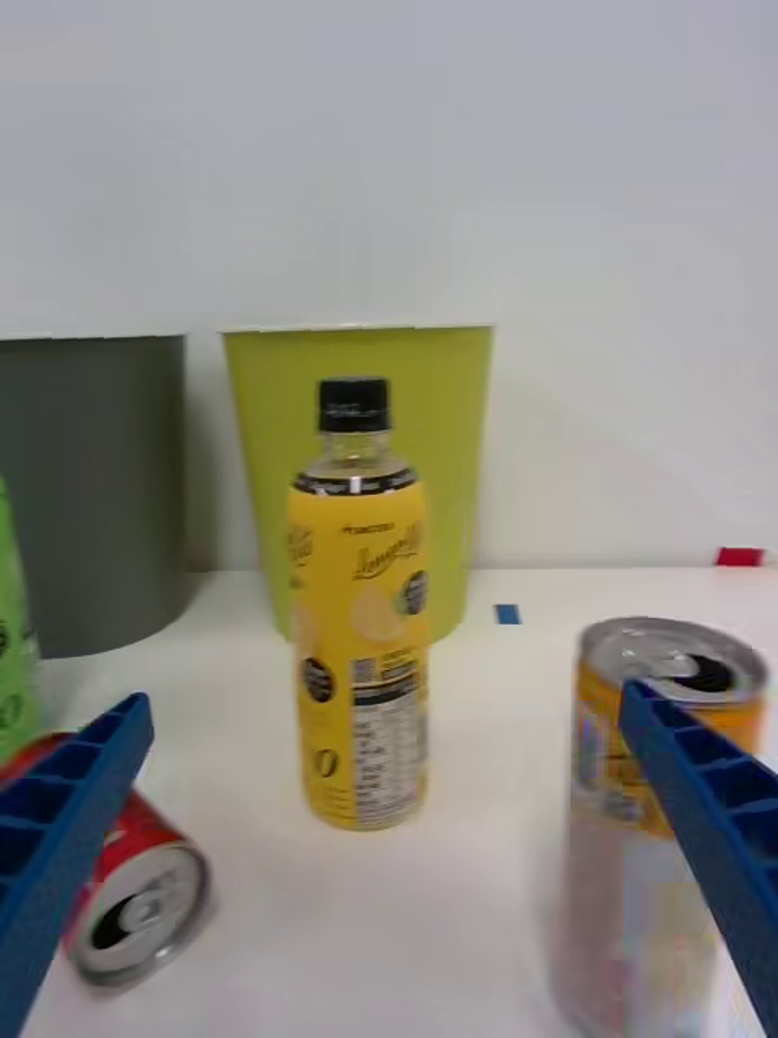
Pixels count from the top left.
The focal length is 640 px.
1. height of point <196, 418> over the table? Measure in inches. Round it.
It's 6 in up.
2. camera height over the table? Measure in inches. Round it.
It's 9 in up.
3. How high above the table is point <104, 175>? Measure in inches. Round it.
It's 14 in up.
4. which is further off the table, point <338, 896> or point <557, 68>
It's point <557, 68>.
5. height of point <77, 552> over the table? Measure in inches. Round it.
Its height is 3 in.
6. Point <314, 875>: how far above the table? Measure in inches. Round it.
Its height is 0 in.
